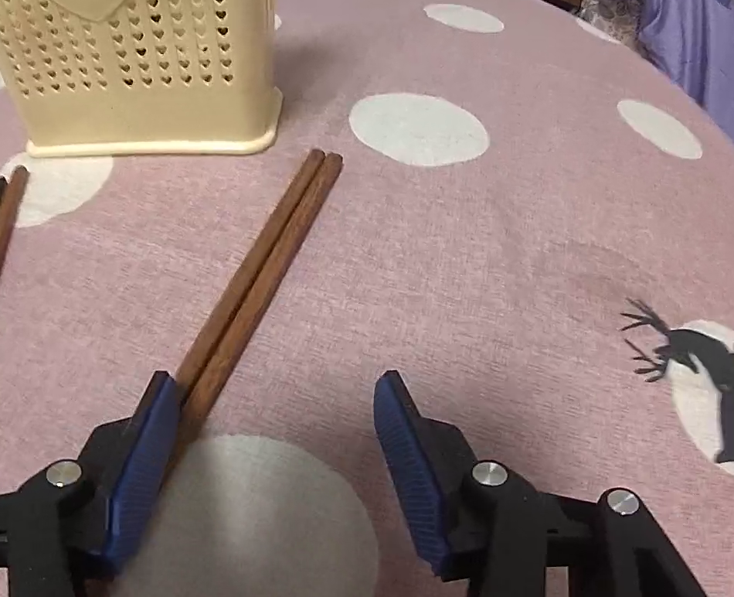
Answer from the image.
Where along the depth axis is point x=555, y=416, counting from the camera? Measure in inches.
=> 5.5
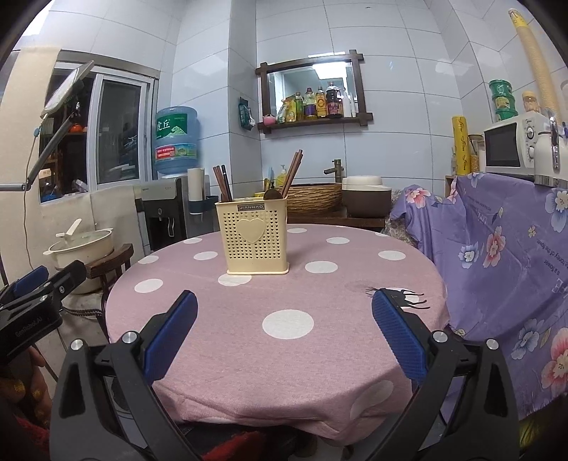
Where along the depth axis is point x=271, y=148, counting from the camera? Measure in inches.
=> 58.0
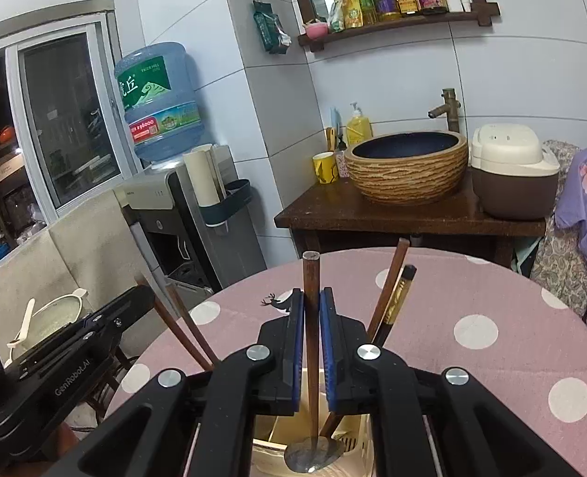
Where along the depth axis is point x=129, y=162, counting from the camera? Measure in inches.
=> 38.6
